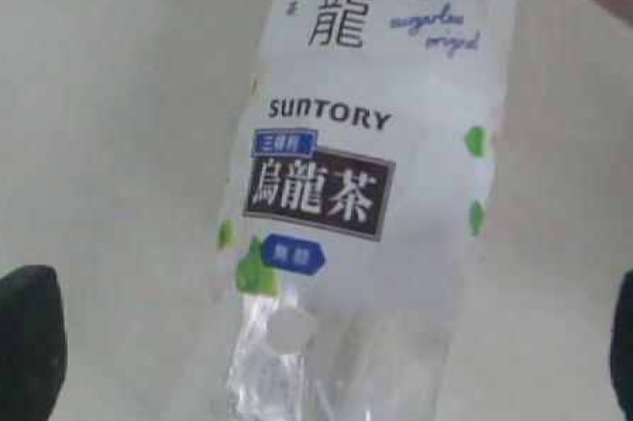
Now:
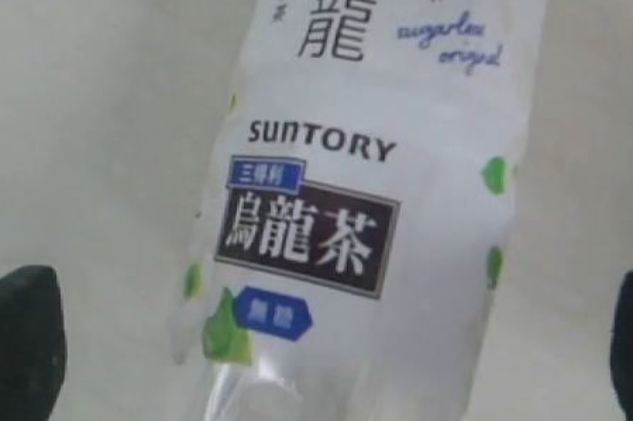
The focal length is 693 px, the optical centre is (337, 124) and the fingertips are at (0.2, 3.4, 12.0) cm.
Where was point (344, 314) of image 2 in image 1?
[351, 254]
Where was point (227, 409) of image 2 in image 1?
[258, 330]
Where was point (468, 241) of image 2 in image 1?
[453, 195]
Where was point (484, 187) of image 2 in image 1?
[466, 151]
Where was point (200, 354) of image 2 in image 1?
[234, 289]
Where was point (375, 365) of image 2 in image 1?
[377, 295]
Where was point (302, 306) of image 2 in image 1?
[316, 248]
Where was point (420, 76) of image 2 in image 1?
[410, 59]
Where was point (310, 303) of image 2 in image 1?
[323, 245]
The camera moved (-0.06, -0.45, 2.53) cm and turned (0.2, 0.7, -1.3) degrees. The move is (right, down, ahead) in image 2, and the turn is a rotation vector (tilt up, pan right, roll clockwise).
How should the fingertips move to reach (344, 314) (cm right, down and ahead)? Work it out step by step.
Match in image 1: (351, 254)
Lens distortion: small
Without the rotation = (351, 254) rotated by (-0.2, -0.7, 1.3) degrees = (340, 257)
Shift in y = 257 - 314 = -57 px
Pixels from centre = 257 - 124 = 133 px
Depth = (focal length × move down - pixels from centre × move ahead) / shift = (693 × (-0.45) - 133 × 2.53) / (-57) = (-311.85 - 336.49) / (-57) = -648.34 / (-57) = 11.4 cm
Right of the camera = (x - centre x) × depth / focal length = (344 - 337) × 11.4 / 693 = 0.1 cm
Down from the camera = (y - centre y) × depth / focal length = (314 - 124) × 11.4 / 693 = 3.1 cm
Offset = (right, down, depth) - fingertips = (0.1, 3.1, 11.4) - (0.2, 3.4, 12.0) = (-0.1, -0.3, -0.6) cm
Between the fingers? yes
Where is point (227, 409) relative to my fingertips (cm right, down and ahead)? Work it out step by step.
Match in image 1: (258, 330)
Lens distortion: small
Without the rotation = (258, 330) rotated by (-0.2, -0.7, 1.3) degrees = (245, 331)
Shift in y = 331 - 409 = -78 px
Pixels from centre = 331 - 124 = 207 px
Depth = (focal length × move down - pixels from centre × move ahead) / shift = (693 × (-0.45) - 207 × 2.53) / (-78) = (-311.85 - 523.71) / (-78) = -835.56 / (-78) = 10.7 cm
Right of the camera = (x - centre x) × depth / focal length = (227 - 337) × 10.7 / 693 = -1.7 cm
Down from the camera = (y - centre y) × depth / focal length = (409 - 124) × 10.7 / 693 = 4.4 cm
Offset = (right, down, depth) - fingertips = (-1.7, 4.4, 10.7) - (0.2, 3.4, 12.0) = (-1.9, 1.0, -1.3) cm
Between the fingers? yes
